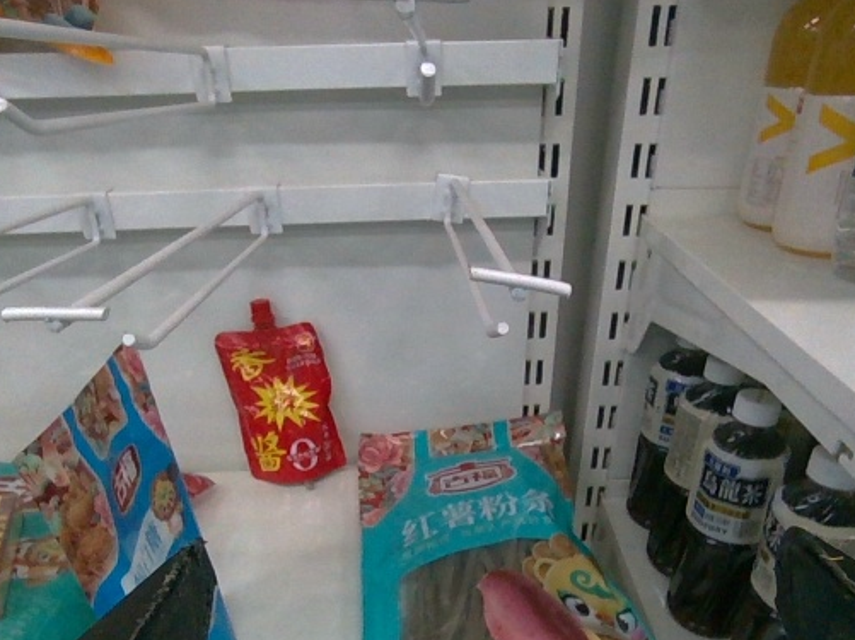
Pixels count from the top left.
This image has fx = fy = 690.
<question>After exchanging the two side halves of this picture, would the left half contain the red pouch?</question>
<answer>no</answer>
<question>A crop window starts centred on the image; to move it farther from the red pouch, should it slide right or left?</question>
<answer>right</answer>
